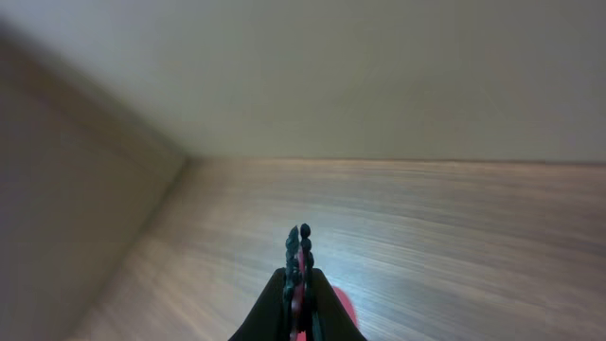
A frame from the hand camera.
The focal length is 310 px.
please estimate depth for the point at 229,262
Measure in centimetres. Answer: 59.4 cm
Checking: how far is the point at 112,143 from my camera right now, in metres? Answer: 0.865 m
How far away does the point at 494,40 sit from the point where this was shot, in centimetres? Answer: 26.3 cm
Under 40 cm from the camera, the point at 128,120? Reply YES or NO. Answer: NO
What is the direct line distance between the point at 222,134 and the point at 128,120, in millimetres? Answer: 363 mm
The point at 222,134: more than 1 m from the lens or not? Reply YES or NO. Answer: NO
